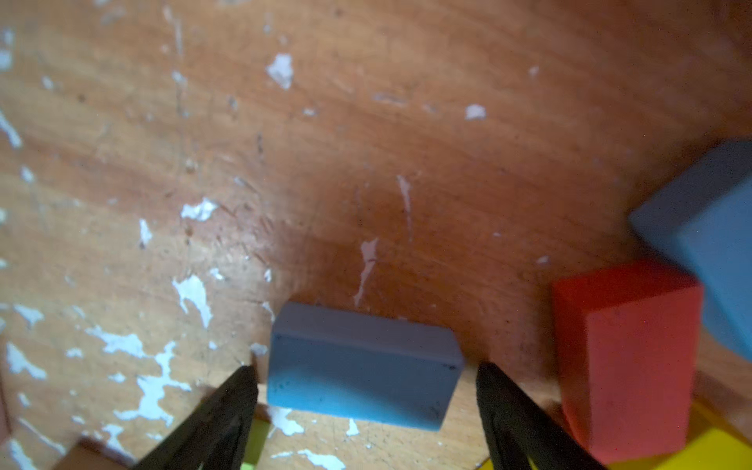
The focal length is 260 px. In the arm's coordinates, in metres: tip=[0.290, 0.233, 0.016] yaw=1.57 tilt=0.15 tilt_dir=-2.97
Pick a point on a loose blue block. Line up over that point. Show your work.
Loose blue block: pixel (362, 367)
Going straight down, the gripper lands at: (370, 379)
Gap right in the picture ≈ -0.002 m
Gap up in the picture ≈ 0.017 m
Picture right, in the arm's axes = (cos(yaw), sin(yaw)) = (cos(1.57), sin(1.57)) = (0.001, 1.000)
Picture up, in the arm's axes = (-sin(yaw), cos(yaw)) = (-1.000, 0.001)
Move = gap right × picture right + gap up × picture up = -0.002 × (0.001, 1.000) + 0.017 × (-1.000, 0.001) = (-0.017, -0.002) m
Target = tip + move = (0.290, 0.233) + (-0.017, -0.002) = (0.273, 0.231) m
Length of the move = √((-0.017)² + (-0.002)²) = 0.017 m
Lined up before the move (within 0.02 m)? 0.017 < 0.02, so yes
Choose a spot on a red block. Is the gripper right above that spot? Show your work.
Red block: pixel (623, 358)
Going straight down, the gripper lands at: (370, 379)
Gap right in the picture ≈ 0.072 m
Gap up in the picture ≈ 0.023 m
Picture right, in the arm's axes = (cos(yaw), sin(yaw)) = (cos(1.57), sin(1.57)) = (0.001, 1.000)
Picture up, in the arm's axes = (-sin(yaw), cos(yaw)) = (-1.000, 0.001)
Move = gap right × picture right + gap up × picture up = 0.072 × (0.001, 1.000) + 0.023 × (-1.000, 0.001) = (-0.023, 0.072) m
Target = tip + move = (0.290, 0.233) + (-0.023, 0.072) = (0.267, 0.305) m
Length of the move = √((-0.023)² + 0.072²) = 0.076 m
Lined up (within 0.02 m)? 0.076 ≥ 0.02, so no
